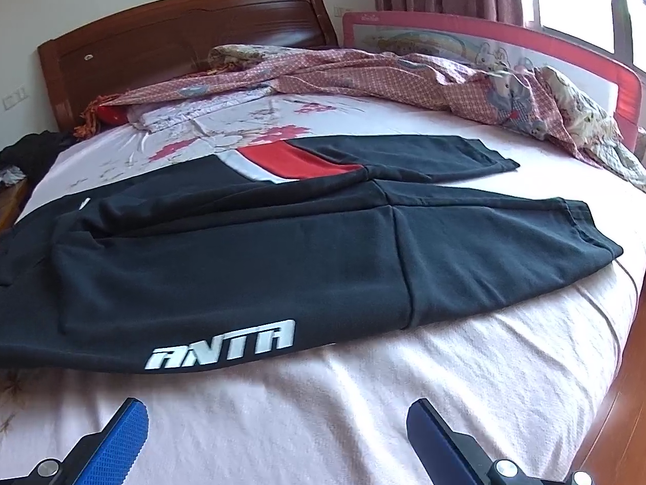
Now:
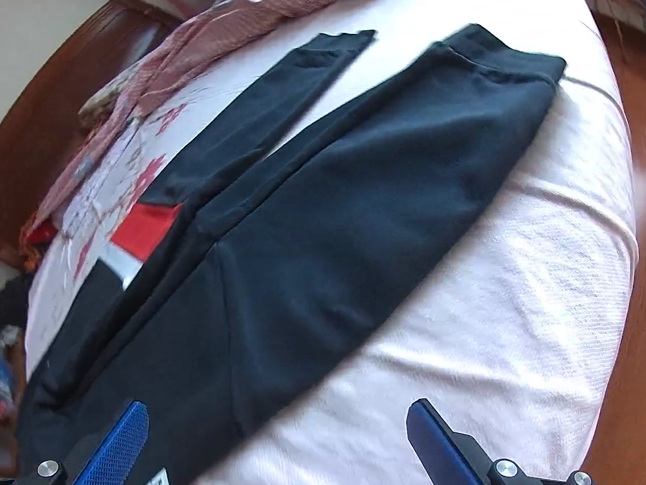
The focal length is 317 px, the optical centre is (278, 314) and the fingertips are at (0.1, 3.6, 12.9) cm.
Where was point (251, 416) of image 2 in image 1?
[422, 314]
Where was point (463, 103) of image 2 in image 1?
[563, 236]
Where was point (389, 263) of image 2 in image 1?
[520, 280]
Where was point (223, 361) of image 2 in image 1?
[396, 273]
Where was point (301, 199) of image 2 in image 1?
[464, 221]
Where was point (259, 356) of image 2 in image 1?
[433, 282]
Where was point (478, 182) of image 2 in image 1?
[565, 273]
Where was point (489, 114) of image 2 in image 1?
[578, 248]
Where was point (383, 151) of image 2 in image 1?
[521, 229]
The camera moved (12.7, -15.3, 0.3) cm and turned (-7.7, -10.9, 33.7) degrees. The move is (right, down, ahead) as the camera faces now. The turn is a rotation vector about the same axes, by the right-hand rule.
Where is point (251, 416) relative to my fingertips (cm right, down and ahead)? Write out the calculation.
Match in image 1: (422, 314)
Lens distortion: small
With the camera's turn undone = (422, 314) rotated by (7.7, 10.9, -33.7) degrees = (463, 161)
Parallax in y = 161 − 416 = -255 px
Pixels from centre = 161 − 314 = -153 px
Depth = (focal length × move down − pixels from centre × move ahead) / parallax = (317 × (-15.3) − (-153) × 0.3) / (-255) = (-4850.1 − (-45.9)) / (-255) = -4804.2 / (-255) = 18.8 cm
Right of the camera ≈ -1.6 cm
Down from the camera ≈ 6.2 cm
From the fingertips = (right, down, depth) − fingertips = (-1.6, 6.2, 18.8) − (0.1, 3.6, 12.9) = (-1.7, 2.6, 5.9) cm
Between the fingers? no
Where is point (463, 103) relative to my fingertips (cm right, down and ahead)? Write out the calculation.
Match in image 1: (563, 236)
Lens distortion: too large to triangulate
Depth by eye ≈ 16.2 cm
Right of the camera ≈ 13.4 cm
Down from the camera ≈ -15.3 cm
From the fingertips = (right, down, depth) − fingertips = (13.4, -15.3, 16.2) − (0.1, 3.6, 12.9) = (13.3, -18.9, 3.3) cm
Between the fingers? no
